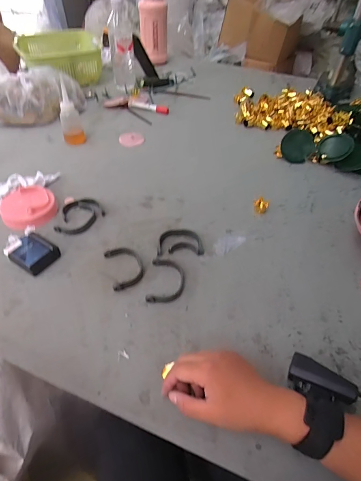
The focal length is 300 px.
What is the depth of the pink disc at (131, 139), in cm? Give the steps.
Edges: (118, 141), (144, 138)
True size ≈ 6.5 cm
Apparent size = √((144 - 118)² + (141 - 138)²) = 26 px
Distance from the camera = focal length × true size / apparent size = 300 × 6.5 / 26 = 75.0 cm
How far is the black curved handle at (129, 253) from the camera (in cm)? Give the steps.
Edges: (119, 247), (130, 287)
True size ≈ 6.5 cm
Apparent size = √((130 - 119)² + (287 - 247)²) = 41 px
Distance from the camera = focal length × true size / apparent size = 300 × 6.5 / 41 = 47.6 cm
